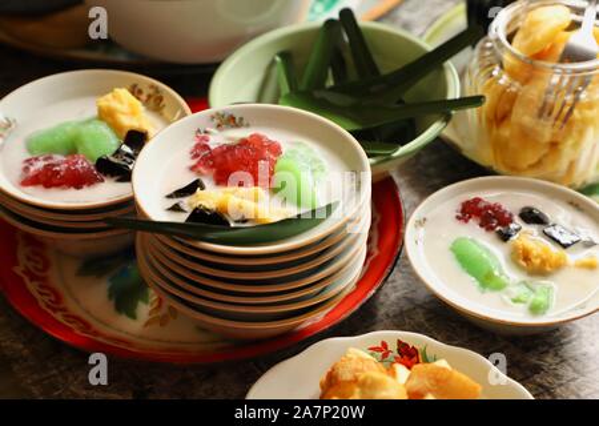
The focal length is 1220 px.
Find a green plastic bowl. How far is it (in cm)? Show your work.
Location: (300, 41)
Edge pixels: (222, 63), (457, 92)
Span in pixels = sqrt((457 - 222)^2 + (92 - 63)^2) = 237 px
True span ≈ 16.3 cm
Depth = focal length * true span / span in pixels = 1220 * 16.3 / 237 = 83.9 cm
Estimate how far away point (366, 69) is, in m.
0.839
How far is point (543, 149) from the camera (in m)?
0.766
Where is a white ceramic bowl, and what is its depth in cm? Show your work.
Location: (332, 350)
Edge pixels: (249, 390), (507, 372)
Span in pixels = sqrt((507 - 249)^2 + (390 - 372)^2) = 259 px
True span ≈ 13.8 cm
Depth = focal length * true span / span in pixels = 1220 * 13.8 / 259 = 65.0 cm
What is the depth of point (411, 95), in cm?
83.7
